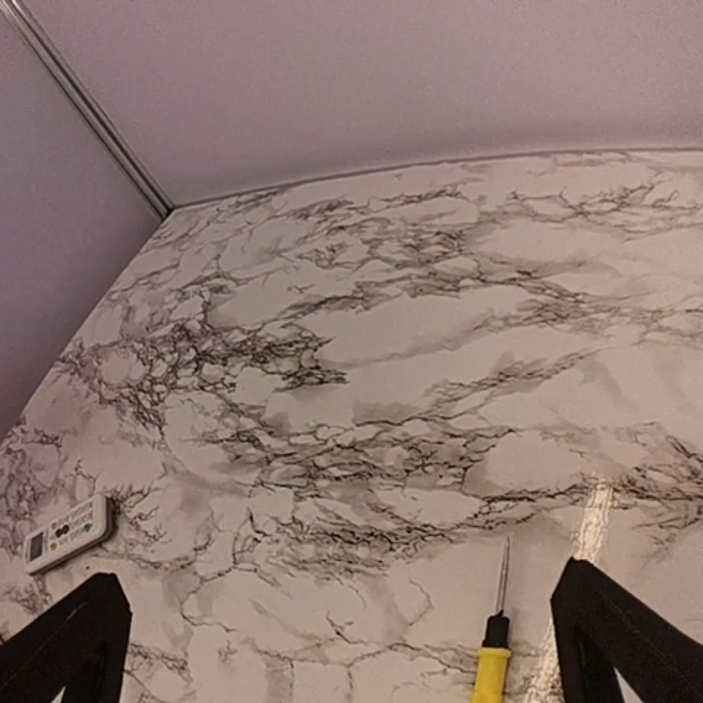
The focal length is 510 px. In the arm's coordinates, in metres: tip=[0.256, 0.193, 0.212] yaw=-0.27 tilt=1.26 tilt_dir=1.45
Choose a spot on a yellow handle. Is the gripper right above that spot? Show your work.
Yellow handle: pixel (492, 659)
Where the gripper would land: (492, 675)
Offset right in the picture ≈ 0.001 m
Offset up in the picture ≈ 0.009 m
Picture right, in the arm's axes = (cos(yaw), sin(yaw)) = (cos(-0.27), sin(-0.27)) = (0.964, -0.267)
Picture up, in the arm's axes = (-sin(yaw), cos(yaw)) = (0.267, 0.964)
Move = offset right · picture right + offset up · picture up = 0.001 · (0.964, -0.267) + 0.009 · (0.267, 0.964) = (0.003, 0.008) m
Goal = tip + move = (0.256, 0.193) + (0.003, 0.008) = (0.259, 0.201) m
Distance to move = √(0.003² + 0.008²) = 0.009 m
Lined up (within 0.02 m)? 0.009 < 0.02, so yes
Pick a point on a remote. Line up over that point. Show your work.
Remote: pixel (85, 526)
Where the gripper would land: (492, 675)
Offset right in the picture ≈ -0.355 m
Offset up in the picture ≈ 0.147 m
Picture right, in the arm's axes = (cos(yaw), sin(yaw)) = (cos(-0.27), sin(-0.27)) = (0.964, -0.267)
Picture up, in the arm's axes = (-sin(yaw), cos(yaw)) = (0.267, 0.964)
Move = offset right · picture right + offset up · picture up = -0.355 · (0.964, -0.267) + 0.147 · (0.267, 0.964) = (-0.303, 0.236) m
Goal = tip + move = (0.256, 0.193) + (-0.303, 0.236) = (-0.047, 0.429) m
Distance to move = √((-0.303)² + 0.236²) = 0.384 m
Lined up before moving (within 0.02 m)? 0.384 ≥ 0.02, so no
